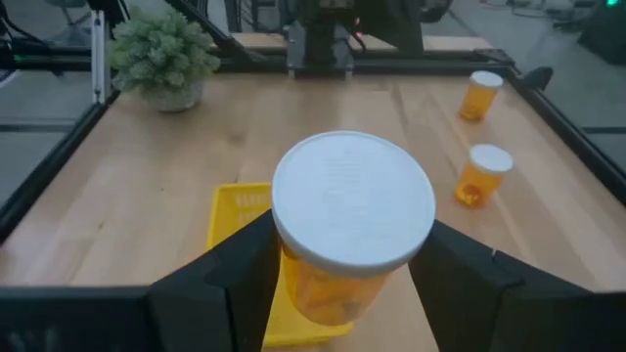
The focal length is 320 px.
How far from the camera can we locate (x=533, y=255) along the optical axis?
33.0cm

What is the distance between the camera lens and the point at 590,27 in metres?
2.830

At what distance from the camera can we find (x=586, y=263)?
325mm

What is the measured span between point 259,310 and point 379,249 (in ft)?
0.113

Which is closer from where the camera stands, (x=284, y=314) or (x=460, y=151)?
(x=284, y=314)

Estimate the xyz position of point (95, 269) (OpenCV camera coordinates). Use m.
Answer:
(-0.211, 0.093, 0.307)

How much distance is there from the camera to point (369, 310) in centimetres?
28.6

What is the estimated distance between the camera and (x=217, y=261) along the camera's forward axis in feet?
0.223

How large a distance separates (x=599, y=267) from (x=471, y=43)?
1.752ft

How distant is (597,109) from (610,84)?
1.533 ft

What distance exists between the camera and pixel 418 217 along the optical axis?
0.264 feet

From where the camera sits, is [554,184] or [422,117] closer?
[554,184]

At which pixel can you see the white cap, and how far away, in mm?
(352, 199), 82 mm

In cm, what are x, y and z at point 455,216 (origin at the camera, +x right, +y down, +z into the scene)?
(16.5, 4.9, 36.5)

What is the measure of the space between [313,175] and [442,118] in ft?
1.557

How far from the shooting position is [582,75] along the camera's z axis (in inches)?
98.64

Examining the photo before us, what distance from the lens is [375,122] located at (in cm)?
49.0

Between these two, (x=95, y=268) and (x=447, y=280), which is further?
(x=95, y=268)
